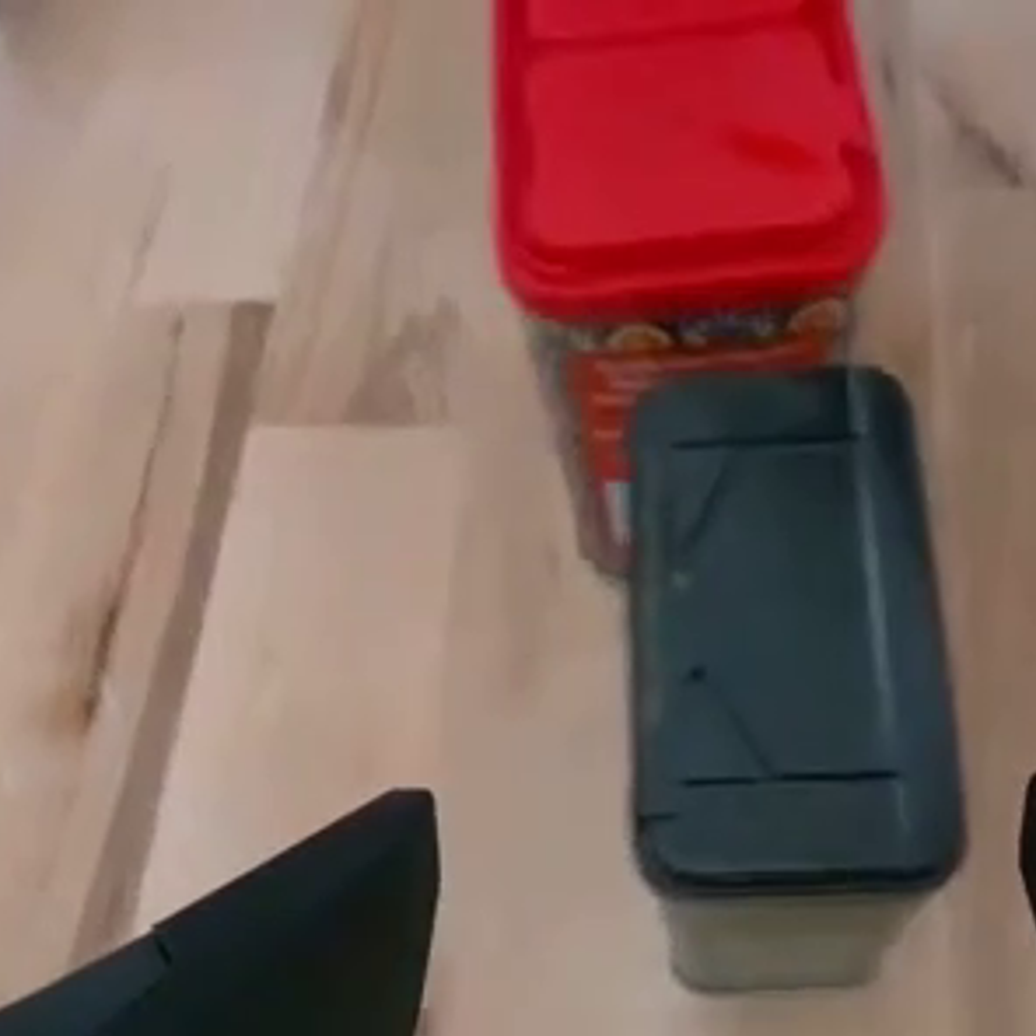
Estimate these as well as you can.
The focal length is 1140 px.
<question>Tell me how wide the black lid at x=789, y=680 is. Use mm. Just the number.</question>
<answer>30</answer>
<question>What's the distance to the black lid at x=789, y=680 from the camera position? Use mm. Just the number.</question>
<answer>109</answer>
